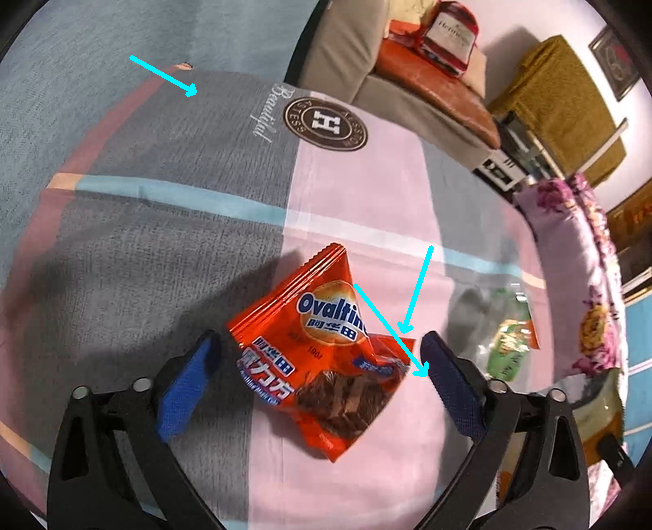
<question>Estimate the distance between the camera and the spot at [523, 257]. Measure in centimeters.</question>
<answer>25.7</answer>
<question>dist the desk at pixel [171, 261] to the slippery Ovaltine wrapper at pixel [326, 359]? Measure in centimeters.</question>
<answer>9.6</answer>
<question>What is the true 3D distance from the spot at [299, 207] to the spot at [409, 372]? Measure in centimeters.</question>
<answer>13.0</answer>
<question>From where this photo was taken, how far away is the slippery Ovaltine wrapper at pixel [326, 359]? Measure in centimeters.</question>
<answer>9.9</answer>
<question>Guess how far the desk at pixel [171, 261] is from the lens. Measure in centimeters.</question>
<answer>12.1</answer>
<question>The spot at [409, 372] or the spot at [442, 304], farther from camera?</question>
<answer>spot at [442, 304]</answer>
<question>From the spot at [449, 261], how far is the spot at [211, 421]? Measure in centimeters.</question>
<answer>20.7</answer>
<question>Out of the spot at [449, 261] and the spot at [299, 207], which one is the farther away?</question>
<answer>spot at [449, 261]</answer>
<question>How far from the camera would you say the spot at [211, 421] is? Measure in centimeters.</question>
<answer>9.9</answer>
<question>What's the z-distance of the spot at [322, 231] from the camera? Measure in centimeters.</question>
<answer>16.1</answer>
